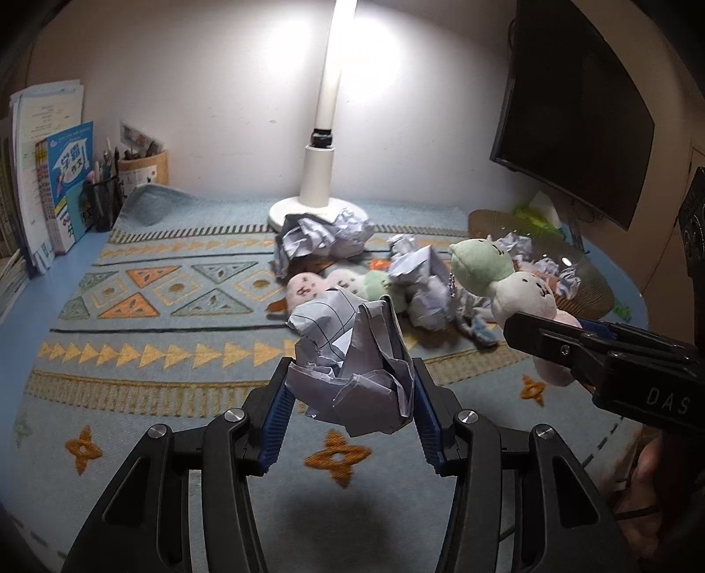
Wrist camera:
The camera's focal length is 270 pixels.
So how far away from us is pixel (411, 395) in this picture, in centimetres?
Maybe 9.4 centimetres.
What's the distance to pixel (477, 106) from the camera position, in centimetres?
Roughly 41.7 centimetres from the viewpoint.
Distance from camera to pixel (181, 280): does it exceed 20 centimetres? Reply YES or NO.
YES
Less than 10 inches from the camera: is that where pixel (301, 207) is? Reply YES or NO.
NO
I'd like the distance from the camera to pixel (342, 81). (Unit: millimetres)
The camera is 354 millimetres from pixel (342, 81).
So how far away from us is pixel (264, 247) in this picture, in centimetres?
Looks like 33.5 centimetres.
